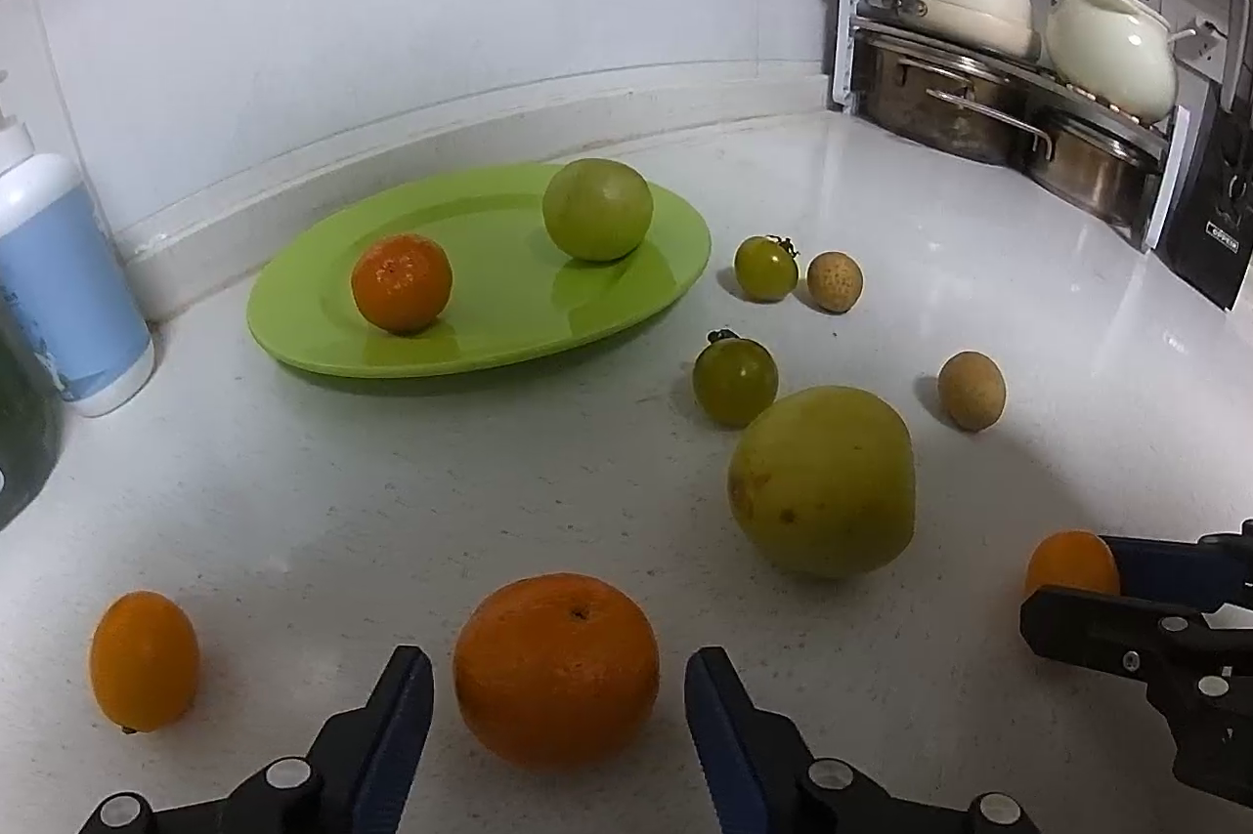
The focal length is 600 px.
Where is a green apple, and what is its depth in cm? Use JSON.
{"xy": [596, 208], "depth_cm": 23.6}
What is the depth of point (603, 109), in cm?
39.8
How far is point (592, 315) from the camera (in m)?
0.216
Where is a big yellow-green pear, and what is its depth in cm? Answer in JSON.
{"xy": [823, 480], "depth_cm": 12.4}
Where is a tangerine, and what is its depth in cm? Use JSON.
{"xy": [401, 281], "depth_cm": 21.4}
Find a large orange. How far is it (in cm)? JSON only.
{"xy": [555, 668], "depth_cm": 10.6}
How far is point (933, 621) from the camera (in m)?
0.140
